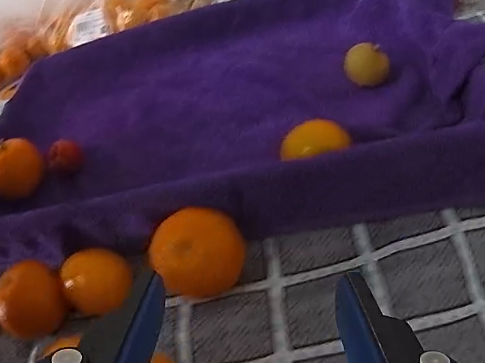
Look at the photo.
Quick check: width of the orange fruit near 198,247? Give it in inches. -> 1.6 inches
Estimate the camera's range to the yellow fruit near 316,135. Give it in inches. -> 7.5 inches
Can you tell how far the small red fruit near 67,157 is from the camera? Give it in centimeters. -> 25.0 centimeters
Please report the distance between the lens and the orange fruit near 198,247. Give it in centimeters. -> 16.7 centimeters
